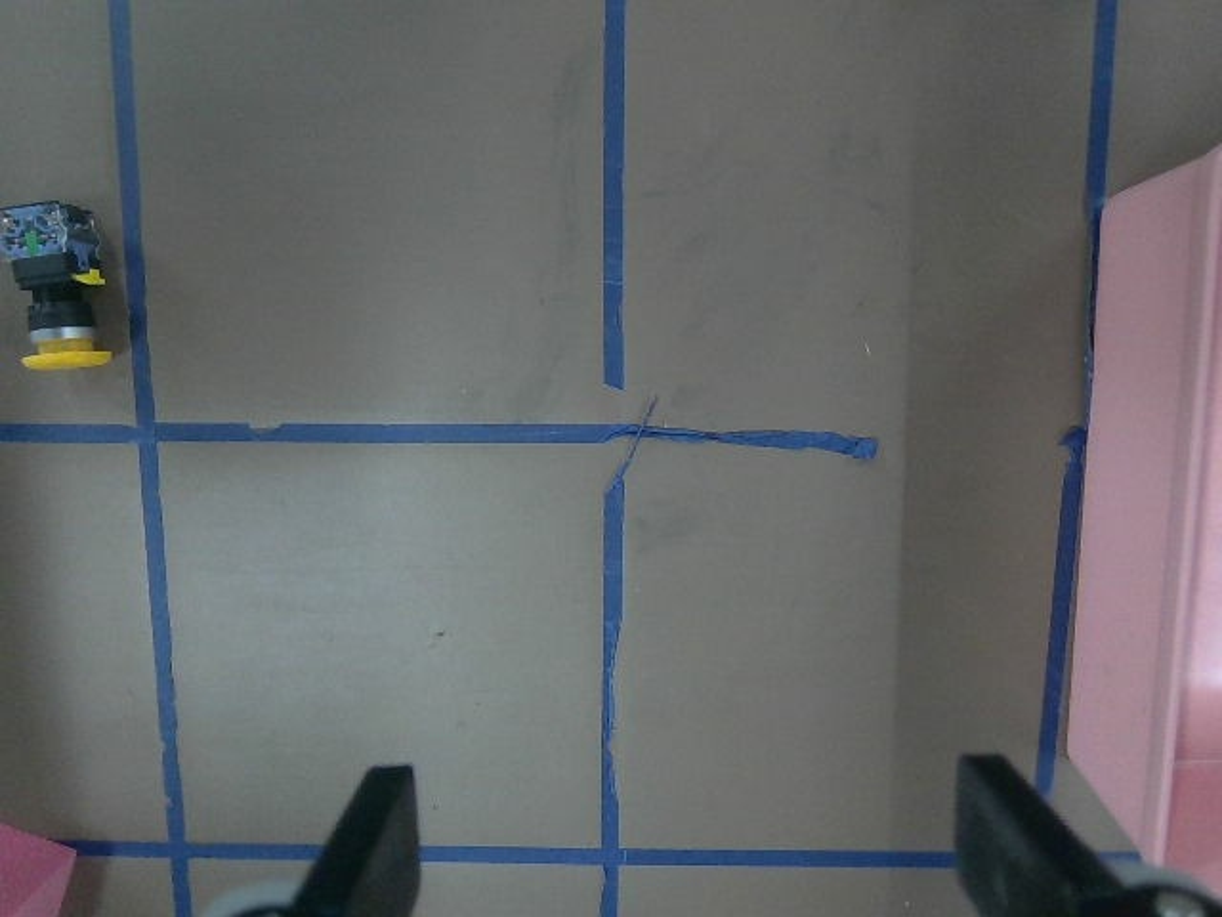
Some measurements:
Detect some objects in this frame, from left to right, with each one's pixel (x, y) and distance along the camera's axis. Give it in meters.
pink box: [35, 872], 0.472 m
pink plastic bin: [1146, 709], 0.390 m

